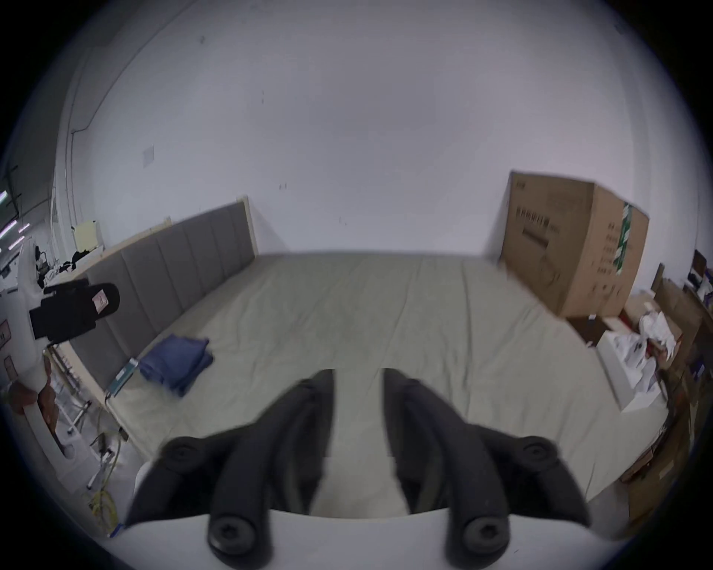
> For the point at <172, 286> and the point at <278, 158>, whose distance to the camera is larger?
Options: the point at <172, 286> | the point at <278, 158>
the point at <278, 158>
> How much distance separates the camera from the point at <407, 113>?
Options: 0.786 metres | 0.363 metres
0.786 metres
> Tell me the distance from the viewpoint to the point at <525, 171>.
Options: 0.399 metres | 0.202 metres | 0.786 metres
0.786 metres
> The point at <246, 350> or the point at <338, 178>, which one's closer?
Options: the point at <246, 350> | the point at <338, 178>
the point at <246, 350>
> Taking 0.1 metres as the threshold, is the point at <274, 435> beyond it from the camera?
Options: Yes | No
No
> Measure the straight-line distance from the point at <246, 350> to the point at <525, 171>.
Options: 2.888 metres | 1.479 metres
1.479 metres
